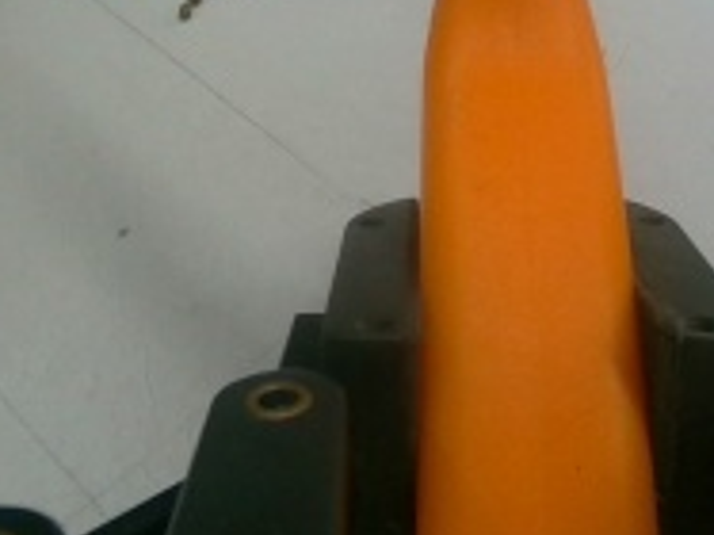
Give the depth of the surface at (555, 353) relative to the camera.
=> 0.081 m.
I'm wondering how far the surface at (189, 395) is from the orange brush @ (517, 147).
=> 0.119 m.
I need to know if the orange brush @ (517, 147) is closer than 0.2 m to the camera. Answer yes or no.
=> Yes.
